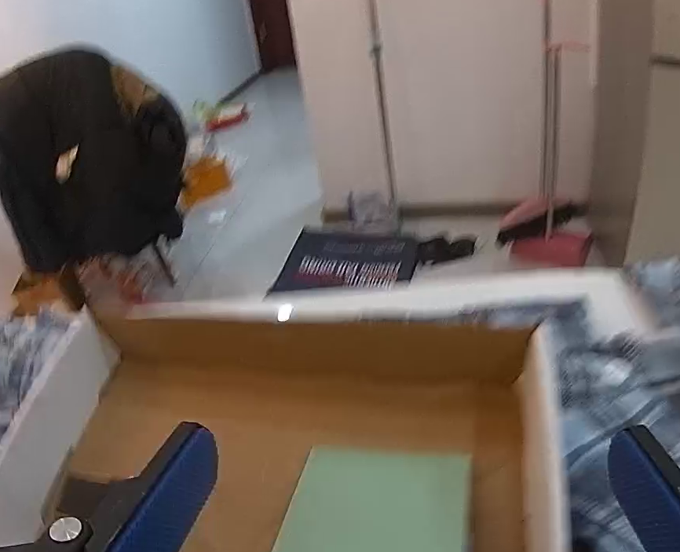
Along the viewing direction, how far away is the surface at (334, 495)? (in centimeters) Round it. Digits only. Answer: 18
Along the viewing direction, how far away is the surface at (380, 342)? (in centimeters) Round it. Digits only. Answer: 21
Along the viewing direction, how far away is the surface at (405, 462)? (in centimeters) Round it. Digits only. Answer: 19
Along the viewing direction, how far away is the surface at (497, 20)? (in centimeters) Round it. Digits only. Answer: 123
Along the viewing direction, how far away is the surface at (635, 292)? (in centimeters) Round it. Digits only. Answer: 25
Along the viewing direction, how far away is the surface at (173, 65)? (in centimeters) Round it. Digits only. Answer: 284
